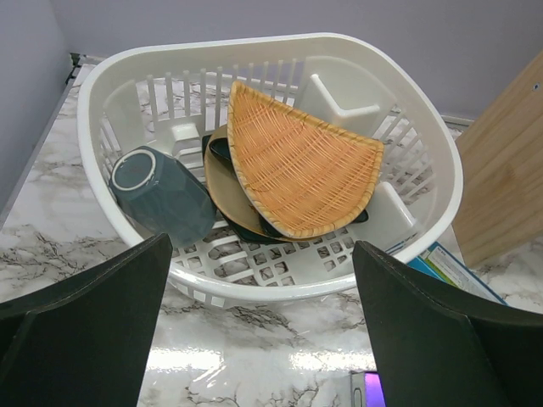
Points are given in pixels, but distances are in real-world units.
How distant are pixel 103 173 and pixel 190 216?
0.319 ft

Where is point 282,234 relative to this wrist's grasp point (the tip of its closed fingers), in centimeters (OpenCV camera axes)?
(1.6, 1.1, 21.5)

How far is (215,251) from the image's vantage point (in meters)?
0.44

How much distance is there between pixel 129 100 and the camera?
0.39 m

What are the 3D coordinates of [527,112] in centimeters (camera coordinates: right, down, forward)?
(32.6, -12.2, 42.2)

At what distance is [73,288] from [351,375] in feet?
1.25

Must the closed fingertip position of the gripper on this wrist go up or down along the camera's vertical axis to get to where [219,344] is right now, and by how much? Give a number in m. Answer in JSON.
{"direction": "down", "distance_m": 0.140}

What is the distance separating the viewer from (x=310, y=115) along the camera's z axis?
0.48 meters

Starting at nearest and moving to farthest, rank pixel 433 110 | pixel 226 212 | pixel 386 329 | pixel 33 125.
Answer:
pixel 386 329 < pixel 226 212 < pixel 433 110 < pixel 33 125

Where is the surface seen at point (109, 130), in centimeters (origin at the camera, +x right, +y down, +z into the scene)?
(-19.5, -9.2, 39.3)

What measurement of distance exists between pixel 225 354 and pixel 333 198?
0.746 feet

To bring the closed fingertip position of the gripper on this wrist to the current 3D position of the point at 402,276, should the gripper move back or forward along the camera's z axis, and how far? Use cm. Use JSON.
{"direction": "back", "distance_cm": 5.1}

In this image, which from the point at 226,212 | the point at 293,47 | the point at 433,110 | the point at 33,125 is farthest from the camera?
the point at 33,125

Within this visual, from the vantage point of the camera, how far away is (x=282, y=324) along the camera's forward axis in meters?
0.41

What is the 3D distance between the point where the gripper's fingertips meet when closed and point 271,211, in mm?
212

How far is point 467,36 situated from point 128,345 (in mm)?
679

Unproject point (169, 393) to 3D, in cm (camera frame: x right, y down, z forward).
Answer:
(-11.1, 19.8, 35.0)

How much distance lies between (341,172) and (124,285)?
38.4 centimetres

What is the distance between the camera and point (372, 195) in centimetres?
43.4

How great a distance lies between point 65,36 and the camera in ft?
1.87

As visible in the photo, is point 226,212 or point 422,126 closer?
point 226,212

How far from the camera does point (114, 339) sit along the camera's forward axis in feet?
0.33

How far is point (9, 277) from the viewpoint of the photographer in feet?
1.24

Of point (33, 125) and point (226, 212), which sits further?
point (33, 125)

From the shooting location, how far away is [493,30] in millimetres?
549
